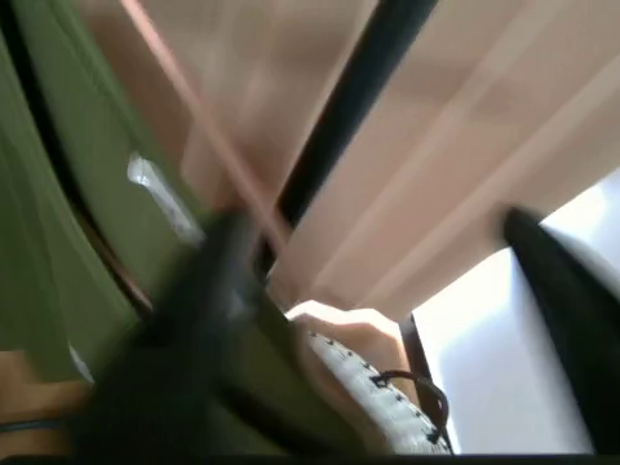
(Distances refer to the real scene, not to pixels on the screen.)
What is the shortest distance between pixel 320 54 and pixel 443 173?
1.112 feet

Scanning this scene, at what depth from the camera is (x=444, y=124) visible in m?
0.638

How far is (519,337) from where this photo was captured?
87.2 centimetres

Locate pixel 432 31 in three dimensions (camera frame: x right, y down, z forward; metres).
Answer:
(0.156, -0.254, 0.517)

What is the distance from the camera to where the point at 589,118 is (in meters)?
0.619

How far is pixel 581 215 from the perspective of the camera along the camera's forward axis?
0.732m

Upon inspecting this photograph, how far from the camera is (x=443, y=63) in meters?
0.554

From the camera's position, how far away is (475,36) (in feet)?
1.714

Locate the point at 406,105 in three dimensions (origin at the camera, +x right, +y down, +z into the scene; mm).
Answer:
(144, -188, 608)

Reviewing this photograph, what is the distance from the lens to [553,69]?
55.9cm

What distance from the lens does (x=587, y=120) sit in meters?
0.621

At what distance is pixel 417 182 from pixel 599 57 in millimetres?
327

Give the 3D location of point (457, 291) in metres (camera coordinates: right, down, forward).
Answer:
(0.379, 0.150, 1.036)

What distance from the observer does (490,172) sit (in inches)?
28.47

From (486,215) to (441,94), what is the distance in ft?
1.064

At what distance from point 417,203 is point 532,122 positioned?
24.8 cm
